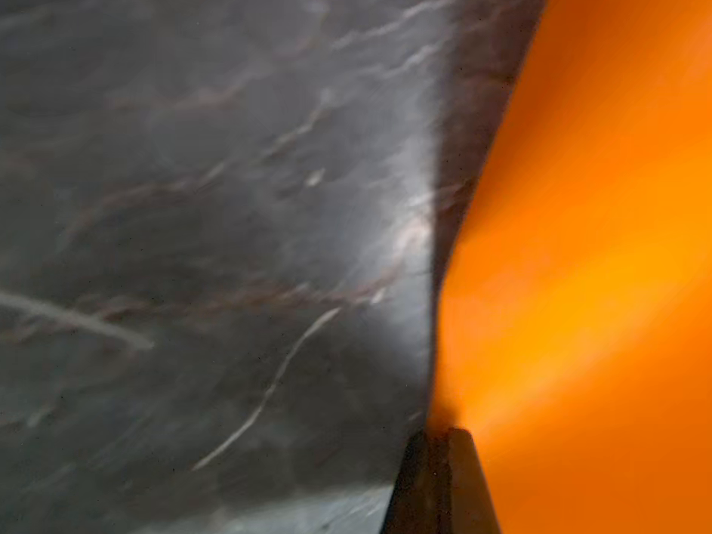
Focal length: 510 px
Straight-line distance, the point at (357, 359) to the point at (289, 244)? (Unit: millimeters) Roughly 23mm
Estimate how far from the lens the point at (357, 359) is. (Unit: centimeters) Roughly 8.5cm
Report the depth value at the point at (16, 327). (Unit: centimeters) Roughly 7.0cm
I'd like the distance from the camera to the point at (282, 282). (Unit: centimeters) Roughly 7.4cm
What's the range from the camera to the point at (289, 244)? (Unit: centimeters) Roughly 7.1cm
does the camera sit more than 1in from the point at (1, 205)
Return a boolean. True
